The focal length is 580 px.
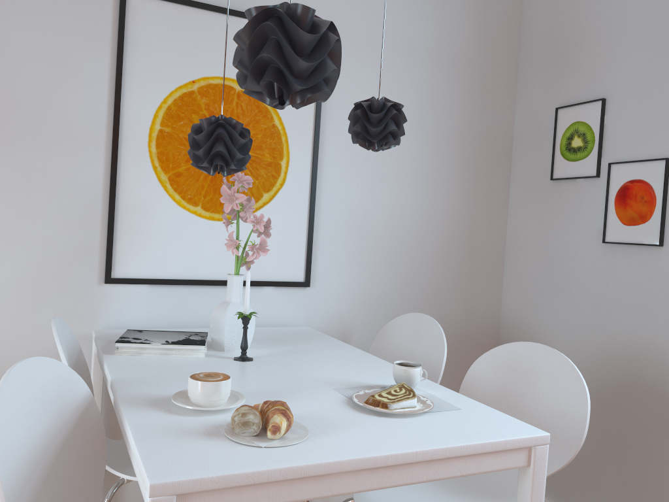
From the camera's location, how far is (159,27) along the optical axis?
6.87 feet

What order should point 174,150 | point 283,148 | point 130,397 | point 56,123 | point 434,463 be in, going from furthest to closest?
1. point 283,148
2. point 174,150
3. point 56,123
4. point 130,397
5. point 434,463

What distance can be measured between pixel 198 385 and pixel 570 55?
2.20 m

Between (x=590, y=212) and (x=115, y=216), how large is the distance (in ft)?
6.19

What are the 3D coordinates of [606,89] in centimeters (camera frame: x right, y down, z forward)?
(118, -63, 236)

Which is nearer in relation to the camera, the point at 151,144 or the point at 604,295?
the point at 151,144

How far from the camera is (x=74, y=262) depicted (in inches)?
79.7

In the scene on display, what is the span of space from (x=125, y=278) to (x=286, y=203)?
682 mm

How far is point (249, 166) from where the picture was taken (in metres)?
2.26

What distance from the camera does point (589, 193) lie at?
2.41 m

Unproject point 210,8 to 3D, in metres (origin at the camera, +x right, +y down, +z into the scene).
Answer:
(-0.40, -0.88, 2.16)

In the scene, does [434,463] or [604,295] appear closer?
[434,463]

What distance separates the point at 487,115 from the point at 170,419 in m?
2.16

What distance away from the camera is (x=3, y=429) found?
104 cm

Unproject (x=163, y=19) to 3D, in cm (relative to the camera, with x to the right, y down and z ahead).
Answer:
(-56, -81, 210)

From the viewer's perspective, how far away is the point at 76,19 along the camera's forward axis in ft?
6.52

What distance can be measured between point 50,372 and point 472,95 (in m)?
2.18

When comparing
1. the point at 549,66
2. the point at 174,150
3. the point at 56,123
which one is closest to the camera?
the point at 56,123

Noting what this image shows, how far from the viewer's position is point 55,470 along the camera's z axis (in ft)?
3.92

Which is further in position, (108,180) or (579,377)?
(108,180)

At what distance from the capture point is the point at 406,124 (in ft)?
8.42

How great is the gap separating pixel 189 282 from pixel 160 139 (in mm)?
539

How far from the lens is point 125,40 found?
2.05m
